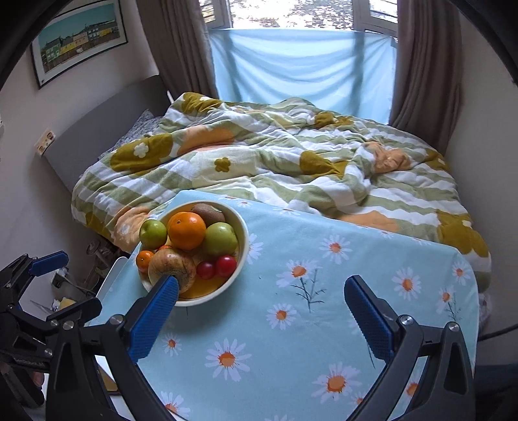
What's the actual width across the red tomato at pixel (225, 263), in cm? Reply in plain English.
Around 3.1 cm across.

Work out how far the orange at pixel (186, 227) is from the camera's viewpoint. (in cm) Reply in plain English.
It's about 26.3 cm away.

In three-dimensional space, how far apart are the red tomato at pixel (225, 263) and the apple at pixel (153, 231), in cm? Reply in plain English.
Somewhere around 13.3 cm.

